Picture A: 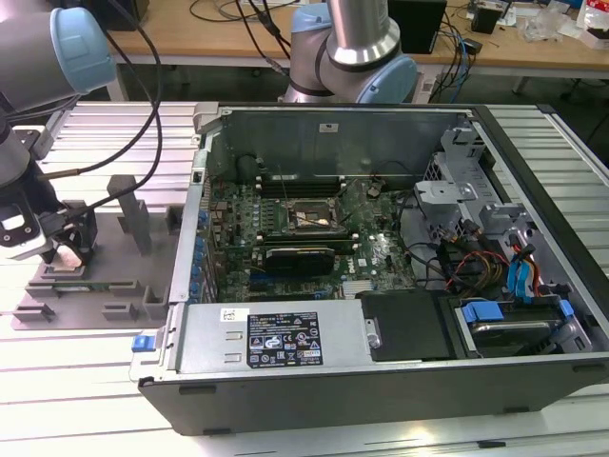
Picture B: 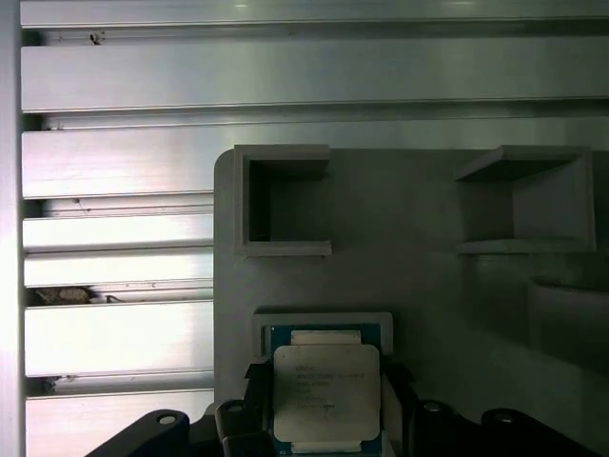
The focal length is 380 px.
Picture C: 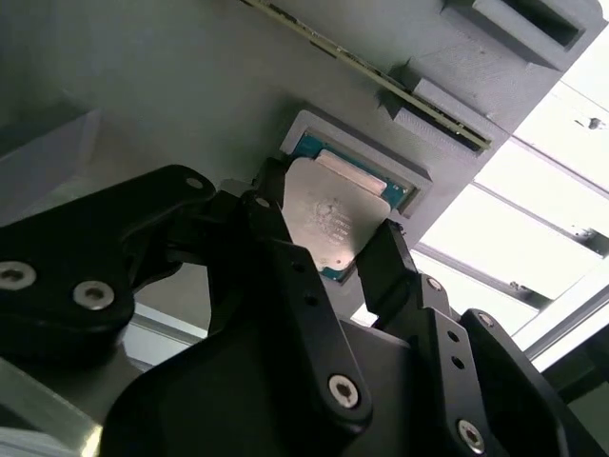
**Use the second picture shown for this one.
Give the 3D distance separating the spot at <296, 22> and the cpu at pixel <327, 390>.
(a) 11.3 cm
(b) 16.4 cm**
b

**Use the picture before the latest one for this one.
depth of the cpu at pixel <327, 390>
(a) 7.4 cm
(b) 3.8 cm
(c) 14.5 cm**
c

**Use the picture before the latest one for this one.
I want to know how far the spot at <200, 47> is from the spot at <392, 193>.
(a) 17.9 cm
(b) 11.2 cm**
b

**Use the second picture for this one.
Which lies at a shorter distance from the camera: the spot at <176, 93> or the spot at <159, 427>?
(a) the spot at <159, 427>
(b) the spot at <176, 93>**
a

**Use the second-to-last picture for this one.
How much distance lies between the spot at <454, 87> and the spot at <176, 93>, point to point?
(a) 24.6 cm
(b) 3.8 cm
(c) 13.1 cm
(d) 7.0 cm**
c

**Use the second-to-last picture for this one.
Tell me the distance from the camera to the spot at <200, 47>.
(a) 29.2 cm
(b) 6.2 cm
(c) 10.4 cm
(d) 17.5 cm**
d

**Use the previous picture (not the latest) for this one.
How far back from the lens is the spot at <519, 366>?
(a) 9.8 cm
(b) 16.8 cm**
b

